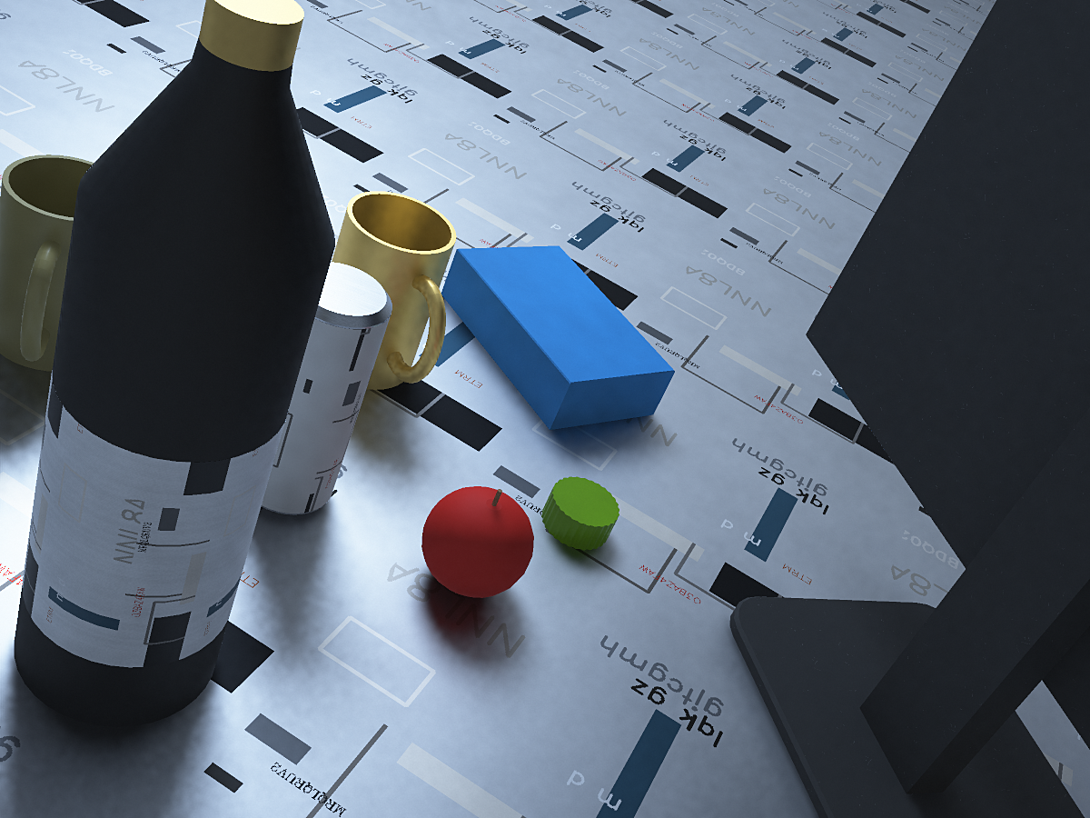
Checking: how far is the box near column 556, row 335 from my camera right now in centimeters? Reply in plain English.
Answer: The scene depth at the box near column 556, row 335 is 82.0 centimetres.
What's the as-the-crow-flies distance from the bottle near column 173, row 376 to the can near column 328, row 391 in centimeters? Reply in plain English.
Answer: Measured in 3D, the distance from the bottle near column 173, row 376 to the can near column 328, row 391 is 19.3 centimetres.
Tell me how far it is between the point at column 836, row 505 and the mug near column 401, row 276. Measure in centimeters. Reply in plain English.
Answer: The 3D distance between the point at column 836, row 505 and the mug near column 401, row 276 comes to 34.5 centimetres.
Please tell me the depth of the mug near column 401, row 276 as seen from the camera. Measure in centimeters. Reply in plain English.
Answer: The mug near column 401, row 276 is at a depth of 72.3 centimetres.
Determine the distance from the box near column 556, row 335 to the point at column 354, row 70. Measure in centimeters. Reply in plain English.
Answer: The Euclidean distance from the box near column 556, row 335 to the point at column 354, row 70 measures 45.6 centimetres.
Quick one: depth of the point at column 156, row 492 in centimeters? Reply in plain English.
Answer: The z-distance from the camera to the point at column 156, row 492 is 44.8 centimetres.
